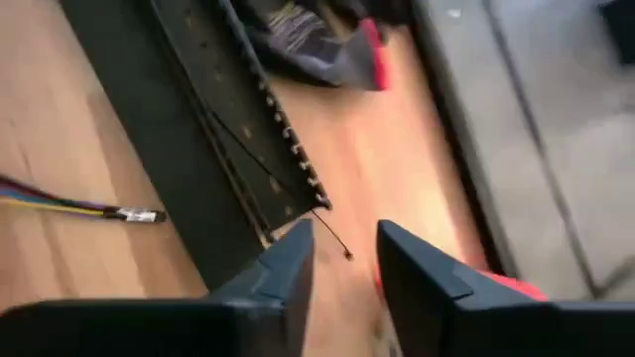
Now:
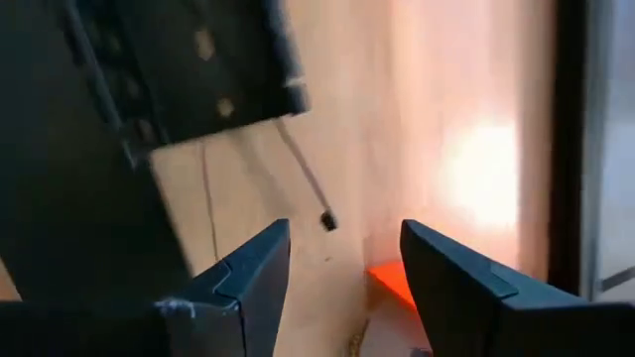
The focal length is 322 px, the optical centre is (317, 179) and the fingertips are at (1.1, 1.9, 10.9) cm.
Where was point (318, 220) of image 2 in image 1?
[342, 255]
